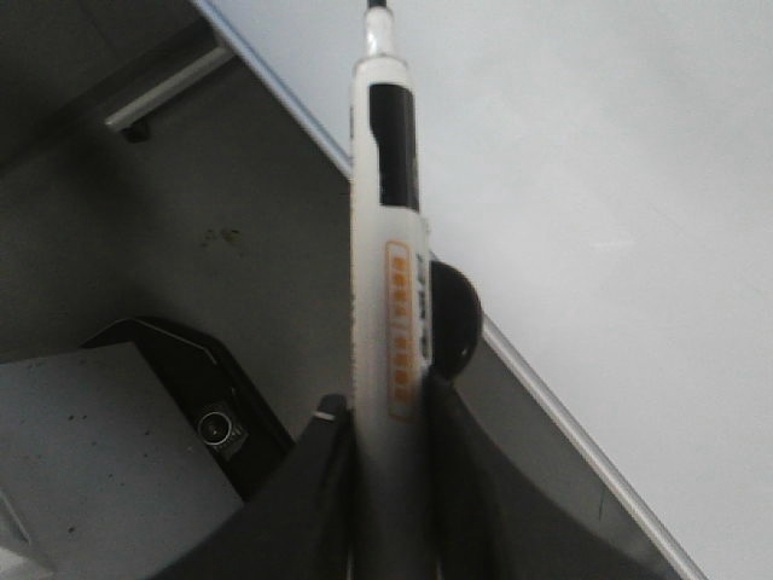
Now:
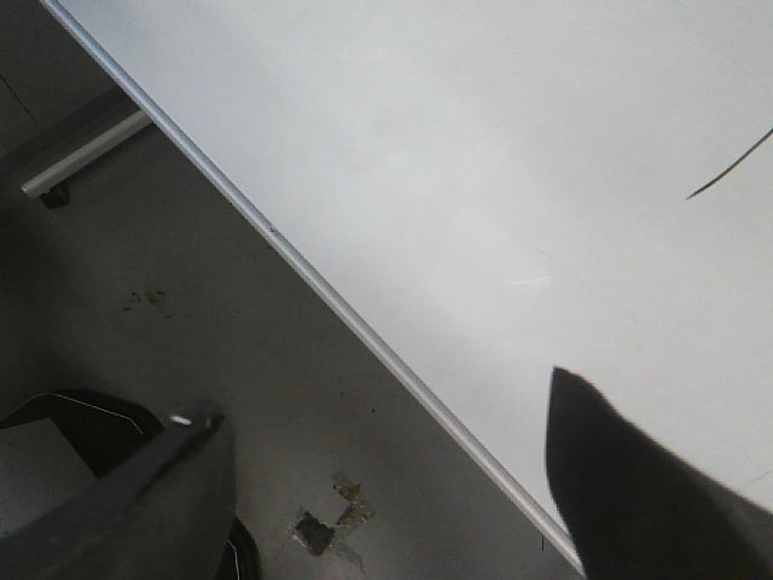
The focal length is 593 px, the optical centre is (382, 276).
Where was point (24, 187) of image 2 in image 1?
[107, 121]
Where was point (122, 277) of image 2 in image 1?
[198, 213]
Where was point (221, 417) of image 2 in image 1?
on the gripper
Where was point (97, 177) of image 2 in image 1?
[176, 113]
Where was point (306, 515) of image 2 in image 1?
hidden
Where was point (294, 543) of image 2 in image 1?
hidden
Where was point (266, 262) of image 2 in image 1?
[336, 205]
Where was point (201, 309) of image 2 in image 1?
[272, 248]
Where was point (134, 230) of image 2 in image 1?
[210, 167]
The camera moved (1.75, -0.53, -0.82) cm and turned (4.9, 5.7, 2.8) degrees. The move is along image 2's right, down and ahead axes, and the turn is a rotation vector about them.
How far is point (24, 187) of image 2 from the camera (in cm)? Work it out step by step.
Same point in image 1: (107, 121)
Lens distortion: small
Corrected for the turn = (107, 121) rotated by (-4.9, -5.7, -2.8) degrees = (31, 183)
Disparity in x = 31 − 24 = 7 px, too small to triangulate
Estimated depth ≈ 108.9 cm
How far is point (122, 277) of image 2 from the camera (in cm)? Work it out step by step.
Same point in image 1: (198, 213)
Lens distortion: small
Corrected for the turn = (198, 213) rotated by (-4.9, -5.7, -2.8) degrees = (130, 273)
Disparity in x = 130 − 122 = 8 px, too small to triangulate
Estimated depth ≈ 112.8 cm
